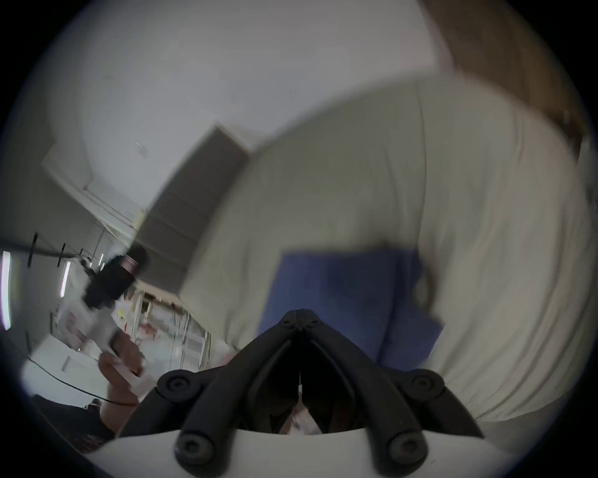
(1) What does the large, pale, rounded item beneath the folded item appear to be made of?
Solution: It appears to be made of fabric.
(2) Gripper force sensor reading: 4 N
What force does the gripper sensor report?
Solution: The gripper sensor reports a force of 4 N.
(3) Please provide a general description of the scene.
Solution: A wrist-mounted or hand-held fisheye camera looks past a dark gripper towards a folded cloth lying on a large, pale, wrinkled surface. A person's hand and some equipment are visible at the lower left, in what appears to be an indoor room. The image is somewhat blurred, and its corners are dark.
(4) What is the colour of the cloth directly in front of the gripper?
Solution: Dark blue
(5) What's the camera depth reading for the spot located at [343, 291], in metres? Round it.
Solution: 0.22m from the camera.
(6) So is the point at [307, 151] further from the camera than 0.93m, would you say? Reply YES or NO.
Solution: NO
